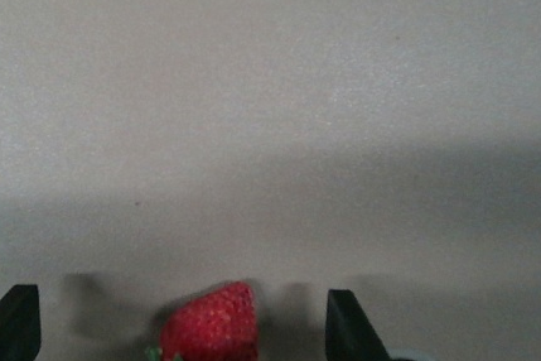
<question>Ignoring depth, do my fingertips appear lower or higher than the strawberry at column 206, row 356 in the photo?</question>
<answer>higher</answer>
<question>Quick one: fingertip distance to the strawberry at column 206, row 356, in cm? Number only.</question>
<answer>2.0</answer>
